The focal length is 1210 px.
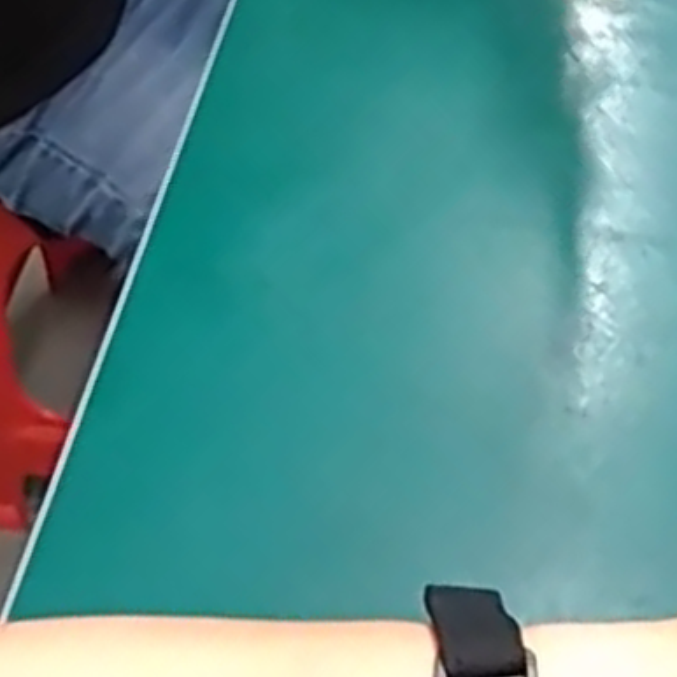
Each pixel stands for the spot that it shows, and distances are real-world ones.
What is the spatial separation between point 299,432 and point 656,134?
0.209 metres

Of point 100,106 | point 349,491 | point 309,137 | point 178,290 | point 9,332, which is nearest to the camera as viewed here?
point 349,491

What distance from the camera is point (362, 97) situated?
1.792 feet

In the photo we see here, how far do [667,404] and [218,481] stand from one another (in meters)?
0.163

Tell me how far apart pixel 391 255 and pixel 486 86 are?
11.0 centimetres

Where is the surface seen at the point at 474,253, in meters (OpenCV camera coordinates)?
(0.055, -0.035, 0.490)

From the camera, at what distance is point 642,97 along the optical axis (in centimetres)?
53.6

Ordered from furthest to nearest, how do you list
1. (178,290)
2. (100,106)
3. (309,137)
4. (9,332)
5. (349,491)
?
(9,332)
(100,106)
(309,137)
(178,290)
(349,491)

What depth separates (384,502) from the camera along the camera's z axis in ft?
1.411

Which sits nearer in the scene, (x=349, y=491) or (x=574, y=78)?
(x=349, y=491)

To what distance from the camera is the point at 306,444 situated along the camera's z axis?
0.447m

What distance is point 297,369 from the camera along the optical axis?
0.464 metres

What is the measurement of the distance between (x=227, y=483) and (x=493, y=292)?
128mm

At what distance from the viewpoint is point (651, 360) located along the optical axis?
17.64 inches

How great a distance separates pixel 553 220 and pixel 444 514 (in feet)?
0.466

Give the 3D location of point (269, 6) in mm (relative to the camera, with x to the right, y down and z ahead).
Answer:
(-34, -161, 582)

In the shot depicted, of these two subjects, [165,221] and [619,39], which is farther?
[619,39]

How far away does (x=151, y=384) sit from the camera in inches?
18.06

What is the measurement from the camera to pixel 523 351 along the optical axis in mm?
459

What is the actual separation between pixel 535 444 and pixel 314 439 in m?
0.080

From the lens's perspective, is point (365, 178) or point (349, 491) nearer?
point (349, 491)

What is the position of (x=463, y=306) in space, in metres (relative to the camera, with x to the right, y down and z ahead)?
(0.049, -0.013, 0.475)

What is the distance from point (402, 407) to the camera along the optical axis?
452 mm
